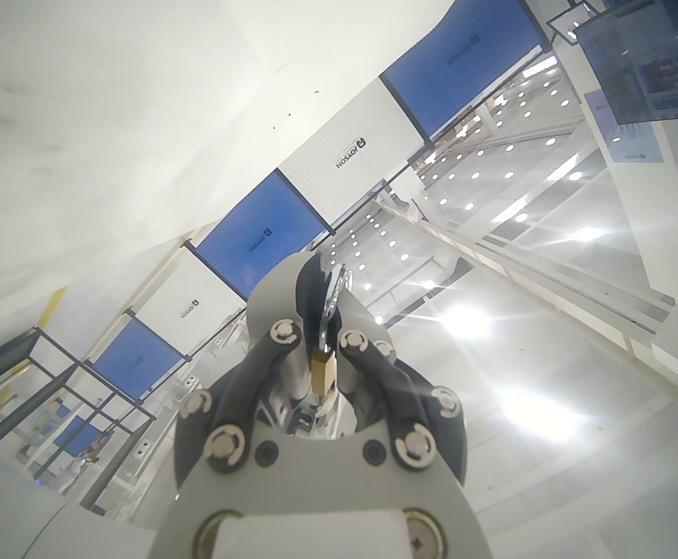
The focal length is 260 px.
Which is farther from the spot the photo was taken from, the spot at (x=97, y=327) or the spot at (x=509, y=454)? Answer in a sentence.
Answer:
The spot at (x=509, y=454) sits farther back.
The spot at (x=319, y=150) and the spot at (x=237, y=267): which one is nearer to the camera? Tell me briefly.
Answer:
Looks like the spot at (x=319, y=150).
Check whether the distance from the camera to the spot at (x=511, y=524) is below 9 metres.
Answer:
Yep
